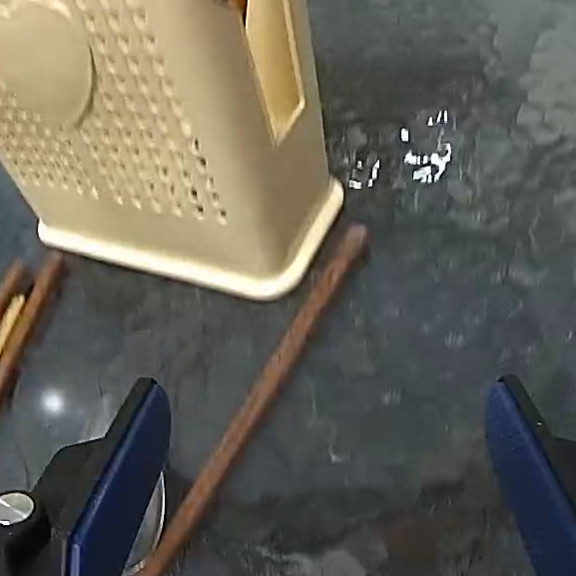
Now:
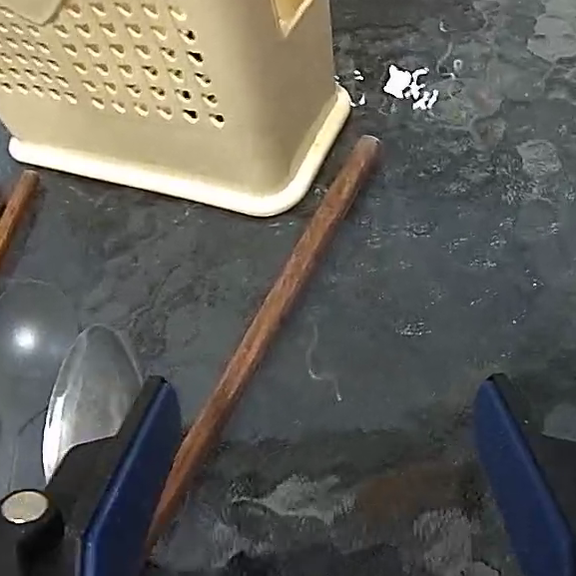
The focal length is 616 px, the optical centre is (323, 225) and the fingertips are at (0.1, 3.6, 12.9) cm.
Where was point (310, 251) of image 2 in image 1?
[304, 329]
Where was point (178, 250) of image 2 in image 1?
[188, 327]
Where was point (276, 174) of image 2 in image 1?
[274, 261]
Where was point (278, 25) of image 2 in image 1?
[271, 134]
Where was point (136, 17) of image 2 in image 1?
[149, 126]
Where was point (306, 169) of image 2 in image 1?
[302, 256]
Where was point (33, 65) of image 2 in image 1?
[59, 161]
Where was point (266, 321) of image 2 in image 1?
[264, 388]
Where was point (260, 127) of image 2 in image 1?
[258, 222]
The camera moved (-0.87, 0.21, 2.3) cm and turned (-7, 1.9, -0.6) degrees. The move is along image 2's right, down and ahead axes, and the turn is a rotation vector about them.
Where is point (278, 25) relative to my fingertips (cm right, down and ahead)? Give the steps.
In image 1: (271, 134)
Lens distortion: too large to triangulate
Depth ≈ 15.3 cm
Right of the camera ≈ -1.2 cm
Down from the camera ≈ -5.2 cm
From the fingertips = (right, down, depth) − fingertips = (-1.2, -5.2, 15.3) − (0.1, 3.6, 12.9) = (-1.3, -8.8, 2.4) cm
Would closing now pinch that exact spot? no
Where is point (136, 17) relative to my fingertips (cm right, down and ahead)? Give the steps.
In image 1: (149, 126)
Lens distortion: too large to triangulate
Depth ≈ 14.4 cm
Right of the camera ≈ -4.7 cm
Down from the camera ≈ -5.3 cm
From the fingertips = (right, down, depth) − fingertips = (-4.7, -5.3, 14.4) − (0.1, 3.6, 12.9) = (-4.8, -8.9, 1.5) cm
Would closing now pinch that exact spot? no
